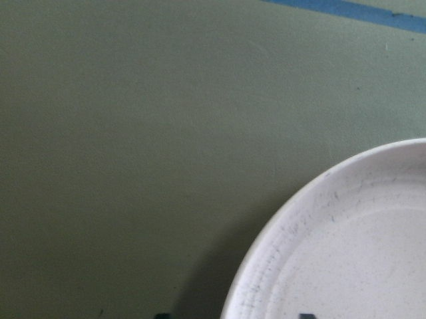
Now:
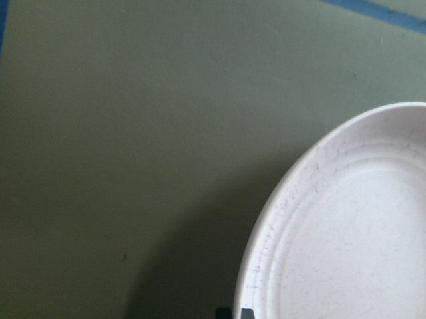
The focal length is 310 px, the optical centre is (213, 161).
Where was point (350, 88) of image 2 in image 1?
[354, 103]
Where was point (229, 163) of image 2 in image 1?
[218, 197]
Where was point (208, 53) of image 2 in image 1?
[185, 77]
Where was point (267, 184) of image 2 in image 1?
[263, 219]
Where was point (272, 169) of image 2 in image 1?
[268, 201]
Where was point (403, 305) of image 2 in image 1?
out of view
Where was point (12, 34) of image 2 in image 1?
out of view
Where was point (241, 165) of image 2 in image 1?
[232, 198]
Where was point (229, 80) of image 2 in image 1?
[211, 104]
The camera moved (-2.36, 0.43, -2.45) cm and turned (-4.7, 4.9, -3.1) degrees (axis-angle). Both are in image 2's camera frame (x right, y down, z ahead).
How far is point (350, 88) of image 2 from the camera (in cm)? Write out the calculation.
Same point in image 1: (354, 103)
Lens distortion: small
With the camera's turn undone = (354, 103) rotated by (4.7, -4.9, 3.1) degrees = (329, 86)
Parallax in x = 329 - 350 = -21 px
Pixels from centre = 329 - 213 = 116 px
Depth = (focal length * move right - pixels from centre * move ahead) / parallax = (310 * (-2.36) - 116 * (-2.45)) / (-21) = (-731.6 - (-284.2)) / (-21) = -447.4 / (-21) = 21.3 cm
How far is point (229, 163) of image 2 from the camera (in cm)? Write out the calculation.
Same point in image 1: (218, 197)
Lens distortion: small
With the camera's turn undone = (218, 197) rotated by (4.7, -4.9, 3.1) degrees = (190, 171)
Parallax in x = 190 - 229 = -39 px
Pixels from centre = 190 - 213 = -23 px
Depth = (focal length * move right - pixels from centre * move ahead) / parallax = (310 * (-2.36) - (-23) * (-2.45)) / (-39) = (-731.6 - 56.35) / (-39) = -787.95 / (-39) = 20.2 cm
